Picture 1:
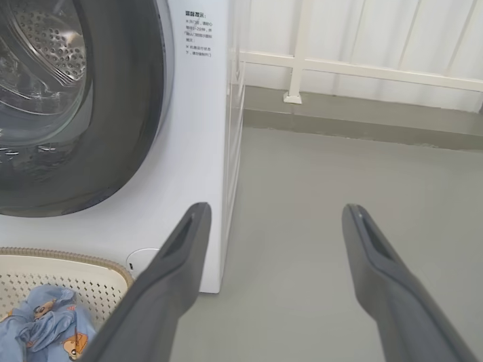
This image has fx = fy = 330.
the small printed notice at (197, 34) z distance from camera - 370 mm
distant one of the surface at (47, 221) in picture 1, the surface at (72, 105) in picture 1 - the surface at (47, 221) in picture 1
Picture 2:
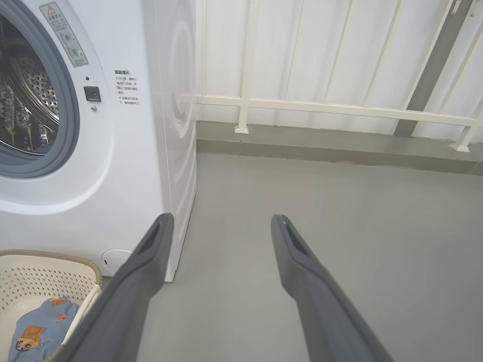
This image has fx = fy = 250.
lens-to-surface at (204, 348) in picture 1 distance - 559 mm
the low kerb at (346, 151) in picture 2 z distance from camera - 1226 mm
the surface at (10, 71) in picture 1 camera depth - 468 mm
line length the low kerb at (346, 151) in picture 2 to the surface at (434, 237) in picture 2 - 513 mm
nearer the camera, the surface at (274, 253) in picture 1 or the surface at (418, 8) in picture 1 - the surface at (274, 253) in picture 1
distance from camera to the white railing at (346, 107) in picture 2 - 1251 mm
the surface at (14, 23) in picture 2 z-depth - 305 mm
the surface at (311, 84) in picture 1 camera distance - 1405 mm
